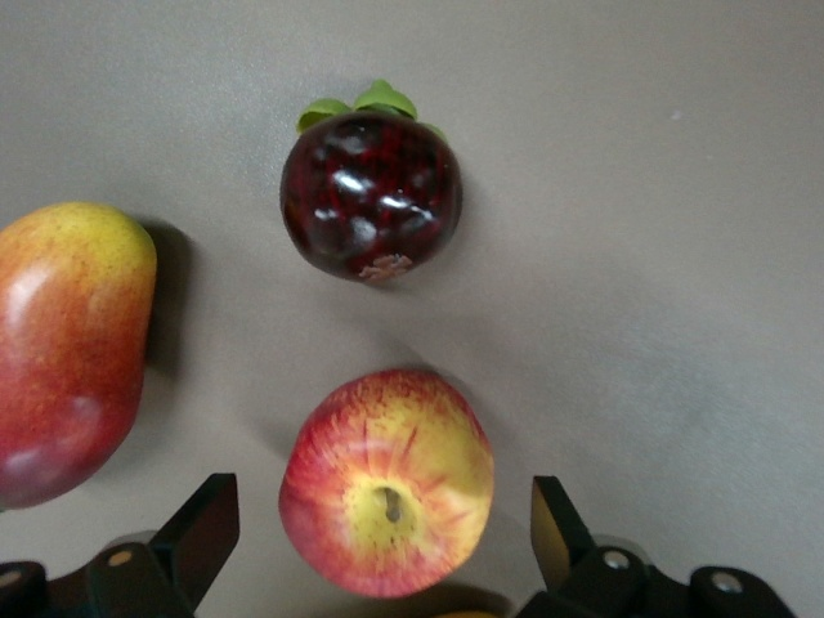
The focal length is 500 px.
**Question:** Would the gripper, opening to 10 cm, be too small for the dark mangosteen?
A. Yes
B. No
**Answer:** B

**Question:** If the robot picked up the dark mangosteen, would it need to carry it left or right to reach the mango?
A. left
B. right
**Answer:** A

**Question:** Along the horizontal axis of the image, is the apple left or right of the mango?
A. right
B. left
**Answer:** A

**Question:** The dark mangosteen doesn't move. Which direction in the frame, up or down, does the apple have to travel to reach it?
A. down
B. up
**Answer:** B

